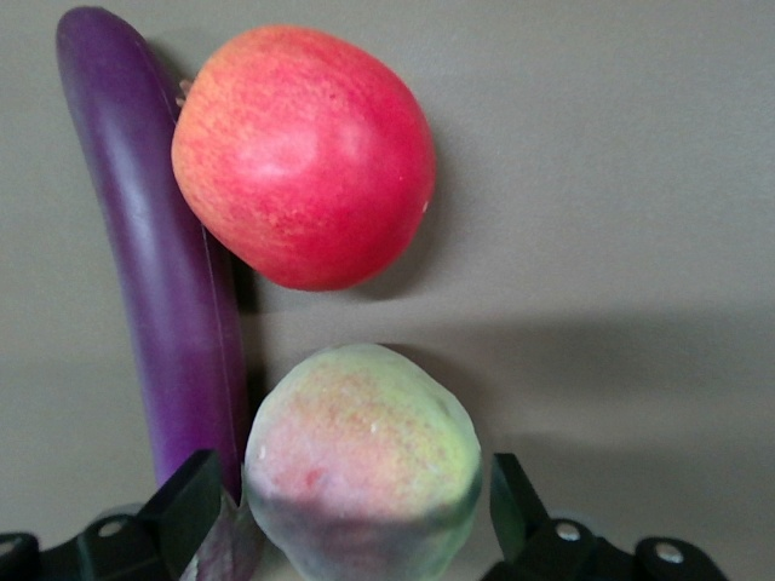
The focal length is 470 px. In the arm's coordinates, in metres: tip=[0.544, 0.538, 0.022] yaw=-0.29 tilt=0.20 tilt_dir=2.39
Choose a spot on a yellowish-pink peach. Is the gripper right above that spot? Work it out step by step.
Yellowish-pink peach: at (363, 454)
Going straight down, the gripper lands at: (359, 462)
Error right in the image: about 0.010 m
Error up in the image: about 0.018 m
Image right, in the arm's axes = (cos(yaw), sin(yaw)) = (cos(-0.29), sin(-0.29)) = (0.958, -0.286)
Image up, in the arm's axes = (-sin(yaw), cos(yaw)) = (0.286, 0.958)
Move = error right * image right + error up * image up = 0.010 * (0.958, -0.286) + 0.018 * (0.286, 0.958) = (0.015, 0.014) m
New position = tip + move = (0.544, 0.538) + (0.015, 0.014) = (0.559, 0.552) m
Length of the move = sqrt(0.015^2 + 0.014^2) = 0.021 m
Lined up (within 0.02 m)? 0.021 >= 0.02, so no
